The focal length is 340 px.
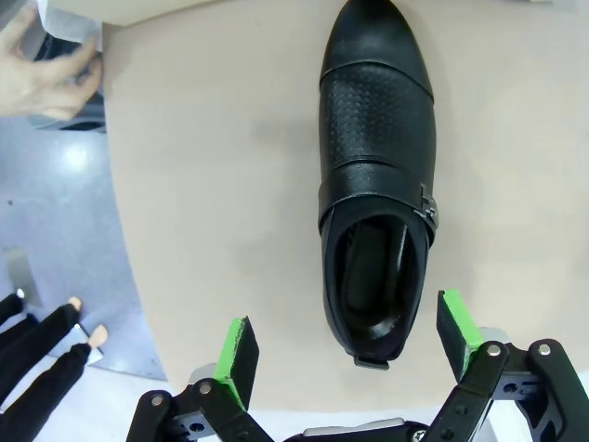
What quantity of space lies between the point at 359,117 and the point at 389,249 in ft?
0.29

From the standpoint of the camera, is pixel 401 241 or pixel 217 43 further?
pixel 217 43

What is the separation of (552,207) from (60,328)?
193.2cm

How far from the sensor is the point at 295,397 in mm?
354

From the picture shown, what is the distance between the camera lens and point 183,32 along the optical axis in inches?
10.11

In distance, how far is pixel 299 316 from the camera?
321 millimetres

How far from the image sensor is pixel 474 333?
0.317ft

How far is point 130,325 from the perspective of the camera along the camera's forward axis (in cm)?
152.4

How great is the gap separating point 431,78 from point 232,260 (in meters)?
0.24

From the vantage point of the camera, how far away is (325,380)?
342 millimetres

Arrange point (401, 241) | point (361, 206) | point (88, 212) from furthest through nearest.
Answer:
1. point (88, 212)
2. point (401, 241)
3. point (361, 206)

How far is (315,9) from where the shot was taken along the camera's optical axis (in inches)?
9.49

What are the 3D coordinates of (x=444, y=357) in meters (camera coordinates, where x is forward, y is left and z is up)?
(0.321, -0.163, -0.148)

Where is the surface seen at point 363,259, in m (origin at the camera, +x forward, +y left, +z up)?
(0.218, -0.046, -0.025)

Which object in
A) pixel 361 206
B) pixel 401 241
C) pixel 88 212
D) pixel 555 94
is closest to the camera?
pixel 361 206

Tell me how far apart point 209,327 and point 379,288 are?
0.20 meters

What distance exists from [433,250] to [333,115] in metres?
0.16

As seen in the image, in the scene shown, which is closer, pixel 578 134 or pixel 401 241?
pixel 401 241

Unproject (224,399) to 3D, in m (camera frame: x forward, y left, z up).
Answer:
(0.086, 0.020, -0.051)

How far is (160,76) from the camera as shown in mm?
270

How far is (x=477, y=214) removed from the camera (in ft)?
0.90

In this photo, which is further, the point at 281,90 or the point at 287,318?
the point at 287,318

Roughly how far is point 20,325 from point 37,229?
750 millimetres
